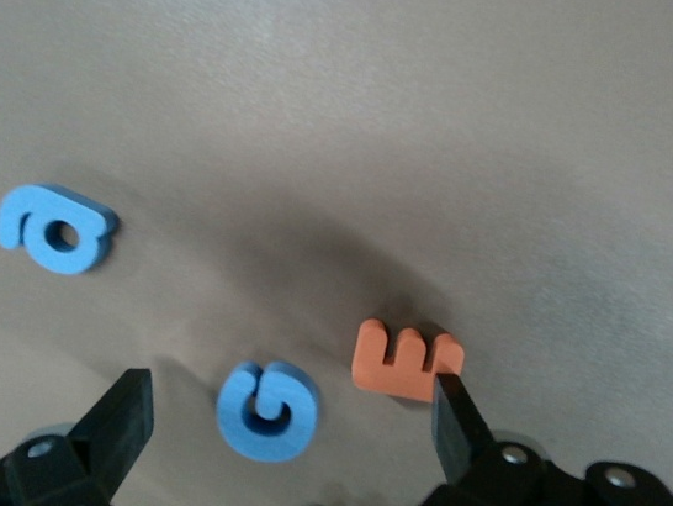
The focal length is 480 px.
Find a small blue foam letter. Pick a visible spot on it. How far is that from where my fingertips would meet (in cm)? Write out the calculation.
Where the fingertips would meet: at (293, 395), depth ≈ 16.4 cm
Small blue foam letter: at (32, 212), depth ≈ 14.6 cm
Forward = object depth - fingertip depth = 14.6 - 16.4 = -1.8 cm
Right of the fingertips ≈ -7.9 cm
Down from the fingertips ≈ -6.3 cm
Straight-line distance = √(forward² + right² + down²) = √((-1.8)² + (-7.9)² + (-6.3)²) = 10.3 cm
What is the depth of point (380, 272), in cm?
14.8
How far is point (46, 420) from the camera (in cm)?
16.4
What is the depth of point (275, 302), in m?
0.152
